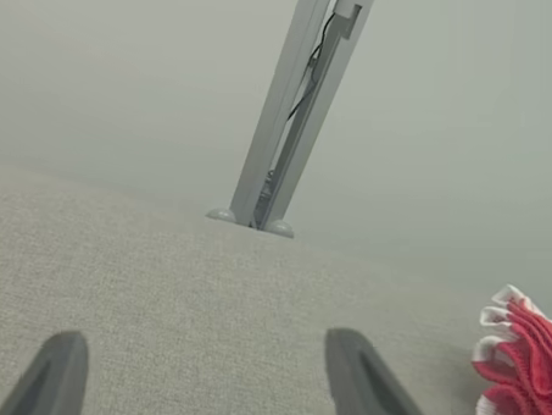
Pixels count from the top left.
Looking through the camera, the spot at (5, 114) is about 67 cm away.
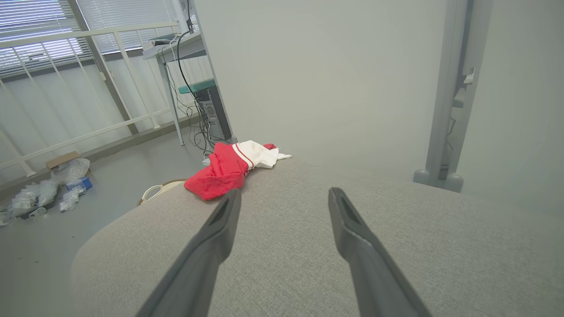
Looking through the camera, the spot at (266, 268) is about 25 cm away.
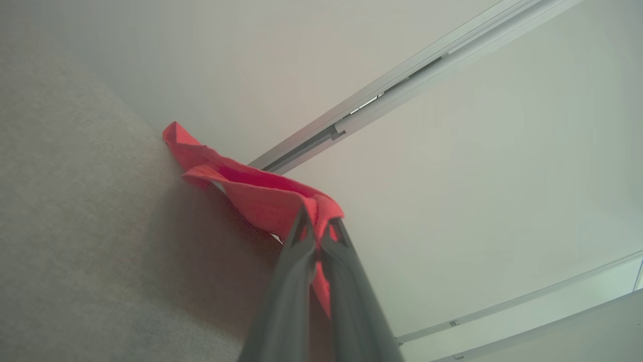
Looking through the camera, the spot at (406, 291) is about 89 cm away.
